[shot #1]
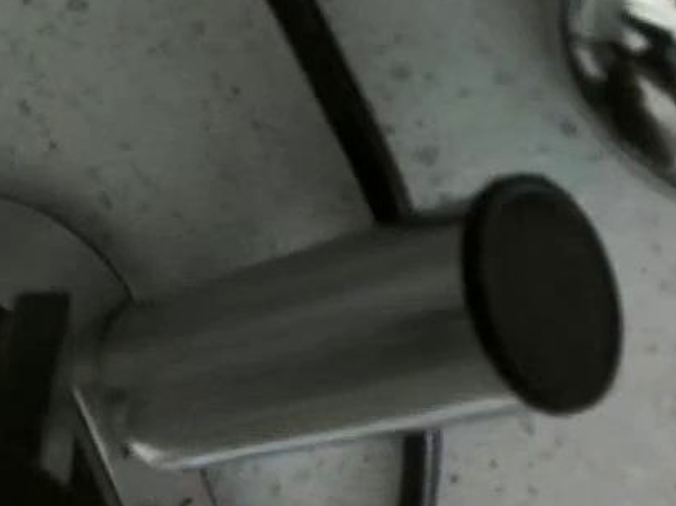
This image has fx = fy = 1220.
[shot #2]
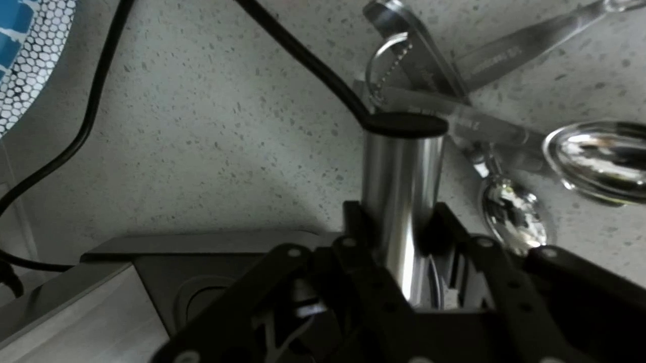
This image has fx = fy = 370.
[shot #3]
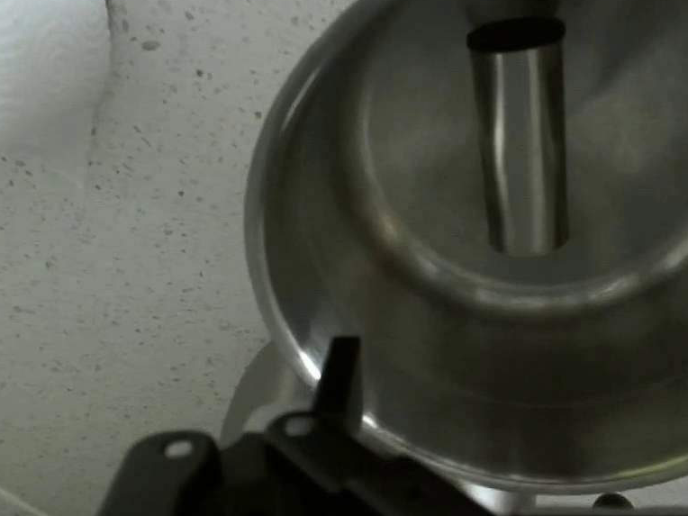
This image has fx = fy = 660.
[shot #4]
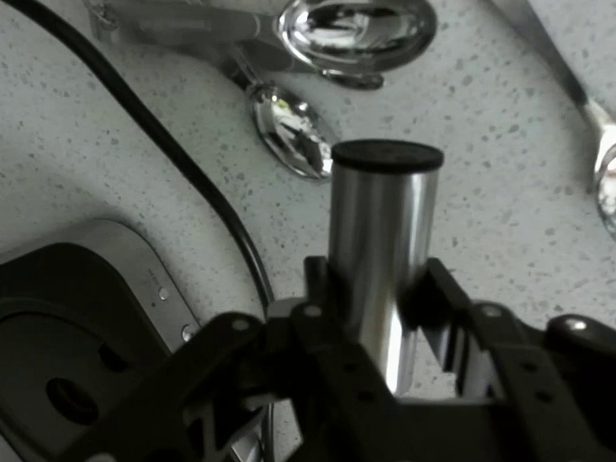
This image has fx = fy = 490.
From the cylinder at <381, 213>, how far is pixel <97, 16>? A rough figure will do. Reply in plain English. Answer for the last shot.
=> The real-world distance between the cylinder at <381, 213> and pixel <97, 16> is approximately 149 mm.
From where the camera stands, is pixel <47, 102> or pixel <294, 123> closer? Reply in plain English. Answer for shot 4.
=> Between pixel <47, 102> and pixel <294, 123>, the one more in the foreground is pixel <294, 123>.
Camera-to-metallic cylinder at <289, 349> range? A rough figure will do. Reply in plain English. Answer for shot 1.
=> The distance from the camera to the metallic cylinder at <289, 349> comes out to 179 mm.
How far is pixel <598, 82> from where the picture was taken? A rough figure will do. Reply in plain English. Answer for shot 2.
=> The camera sees pixel <598, 82> at a depth of 144 mm.
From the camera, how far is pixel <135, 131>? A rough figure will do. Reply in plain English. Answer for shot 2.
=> The distance from the camera to pixel <135, 131> comes out to 280 mm.
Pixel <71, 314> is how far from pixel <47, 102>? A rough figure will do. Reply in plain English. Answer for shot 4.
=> The distance of pixel <47, 102> from pixel <71, 314> is about 104 mm.
